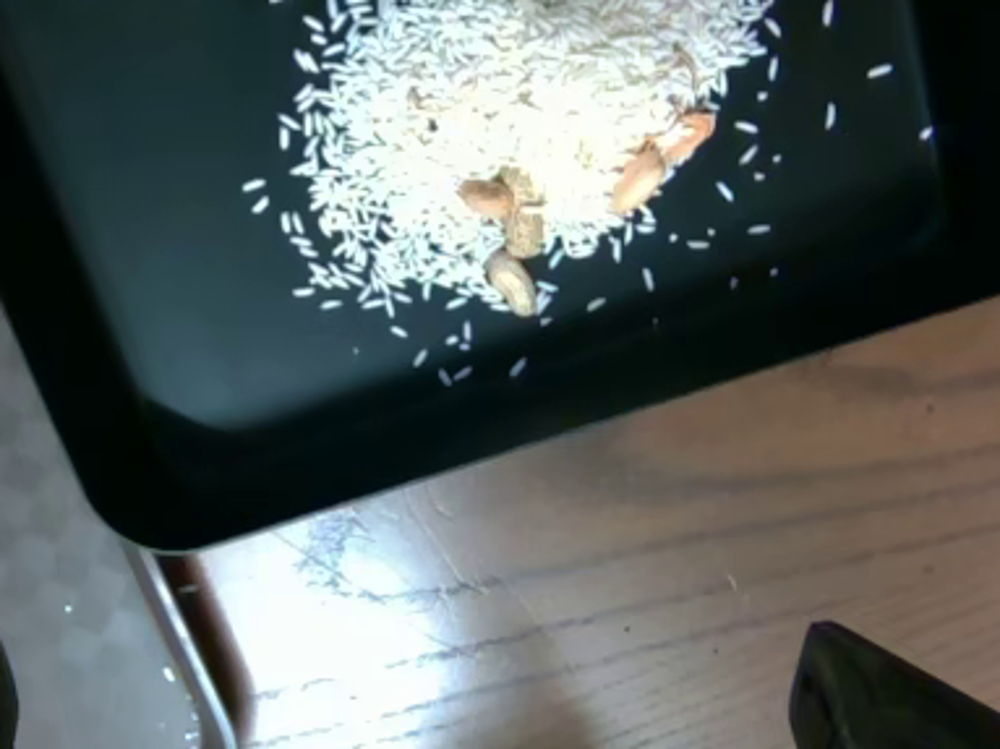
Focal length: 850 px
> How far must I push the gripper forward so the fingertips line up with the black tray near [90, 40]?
18.7 centimeters
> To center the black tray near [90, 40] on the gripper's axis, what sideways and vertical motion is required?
left: 8.5 centimeters and up: 6.3 centimeters
